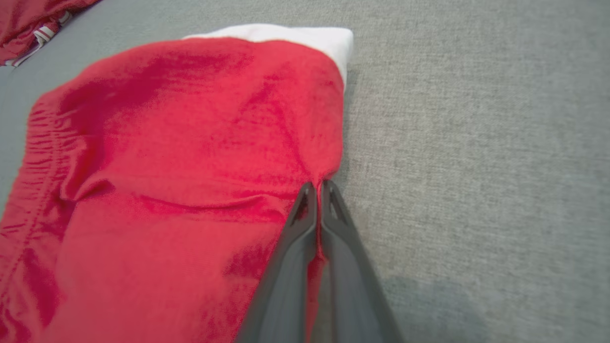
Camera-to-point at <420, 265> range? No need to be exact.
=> The point at <420, 265> sits about 94 mm away.
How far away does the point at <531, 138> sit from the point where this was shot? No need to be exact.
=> About 100 mm.
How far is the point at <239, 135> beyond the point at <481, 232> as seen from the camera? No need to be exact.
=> The point at <239, 135> is 24 mm farther back.
